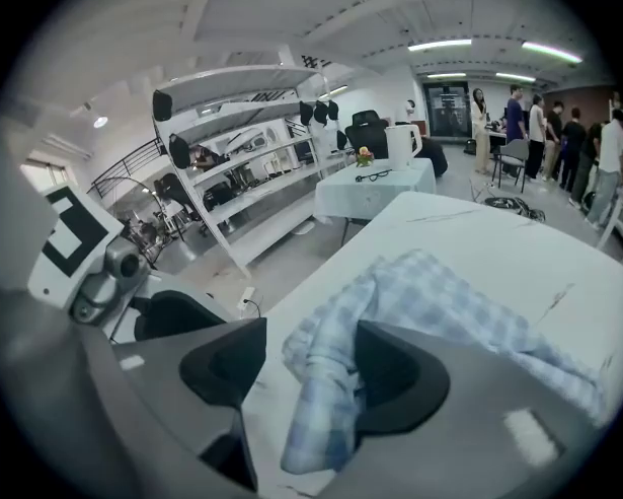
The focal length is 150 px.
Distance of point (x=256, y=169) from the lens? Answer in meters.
About 4.608 meters.
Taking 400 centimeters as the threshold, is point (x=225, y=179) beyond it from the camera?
no
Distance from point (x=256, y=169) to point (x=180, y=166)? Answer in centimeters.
About 441.3 centimeters, straight-line.
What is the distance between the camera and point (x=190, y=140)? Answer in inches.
42.0 inches or so.
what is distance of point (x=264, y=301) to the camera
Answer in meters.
It's about 1.209 meters away.
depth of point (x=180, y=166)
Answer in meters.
Maybe 0.818 meters.
